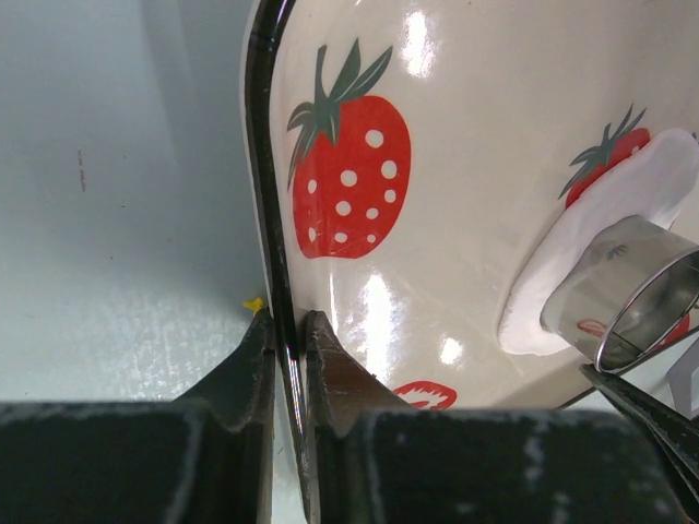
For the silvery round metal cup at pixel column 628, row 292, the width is 62 mm.
